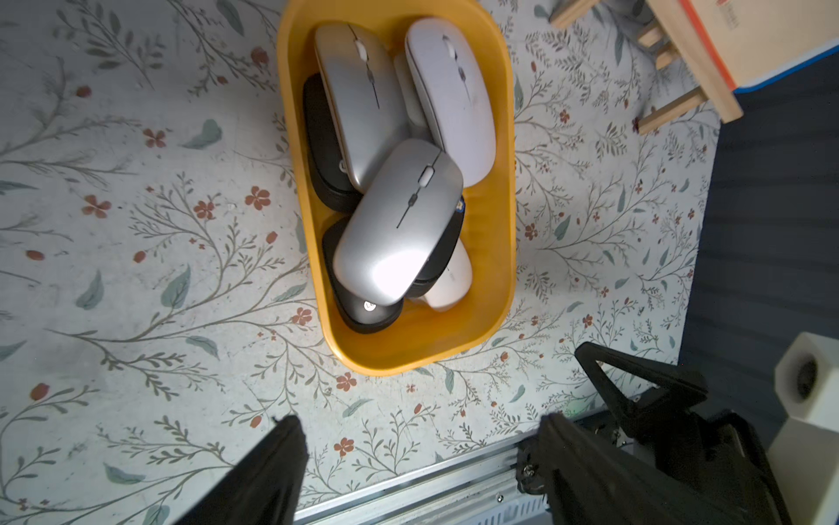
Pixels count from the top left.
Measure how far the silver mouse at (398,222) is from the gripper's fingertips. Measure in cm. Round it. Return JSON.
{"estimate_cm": 11}
